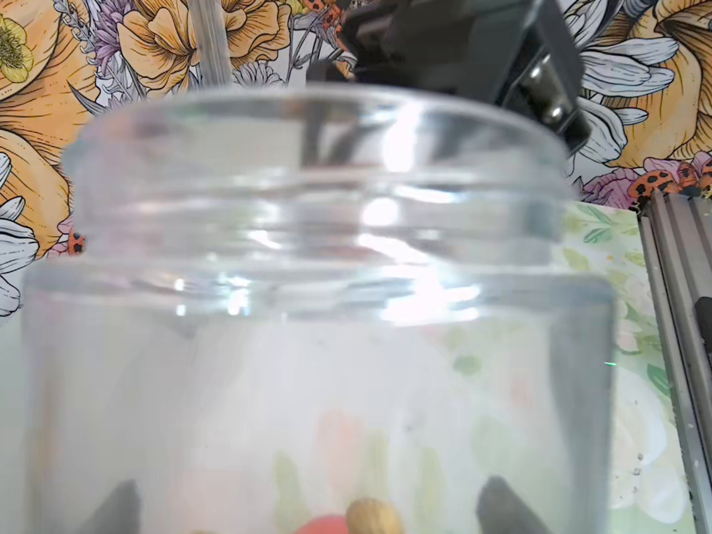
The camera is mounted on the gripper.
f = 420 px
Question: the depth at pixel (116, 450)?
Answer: Maybe 110 mm.

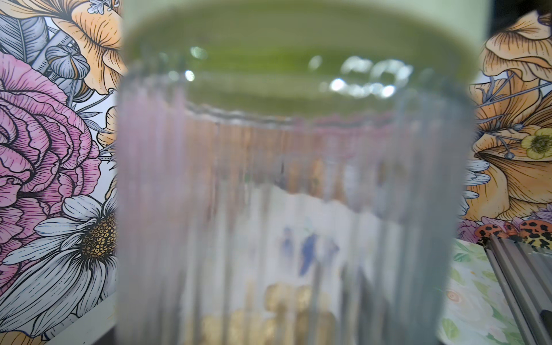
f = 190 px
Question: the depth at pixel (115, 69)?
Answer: Maybe 387 mm.

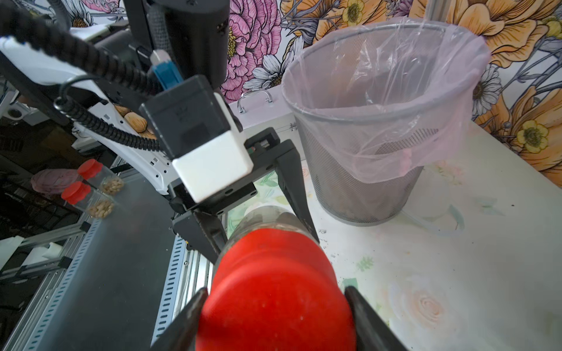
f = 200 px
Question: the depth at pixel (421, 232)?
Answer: Maybe 401 mm.

